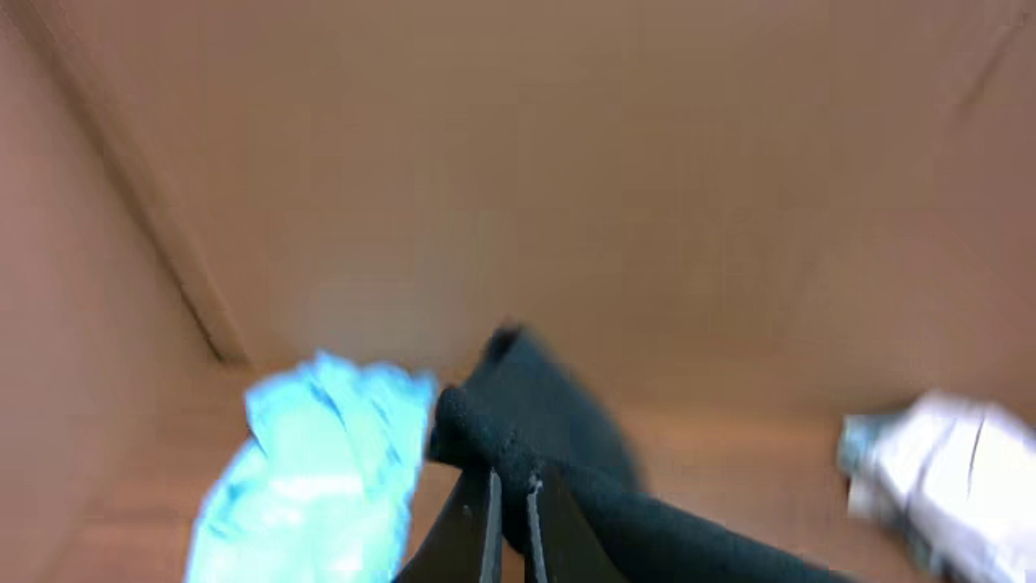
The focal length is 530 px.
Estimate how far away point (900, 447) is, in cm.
73.9
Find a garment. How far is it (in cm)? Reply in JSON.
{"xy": [303, 519], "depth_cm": 66.4}
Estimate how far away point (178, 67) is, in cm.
54.9
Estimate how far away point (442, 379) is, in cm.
86.8
